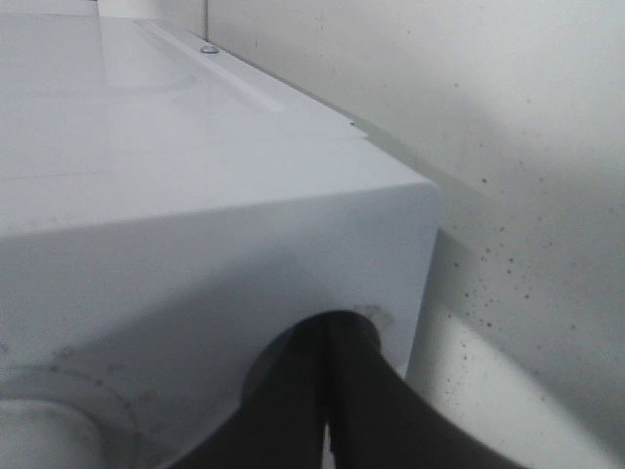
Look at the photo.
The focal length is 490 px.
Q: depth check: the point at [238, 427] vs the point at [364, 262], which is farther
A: the point at [364, 262]
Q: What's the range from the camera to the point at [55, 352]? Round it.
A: 8 cm
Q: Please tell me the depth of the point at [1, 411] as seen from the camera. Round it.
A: 8 cm
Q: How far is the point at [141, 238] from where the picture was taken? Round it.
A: 8 cm
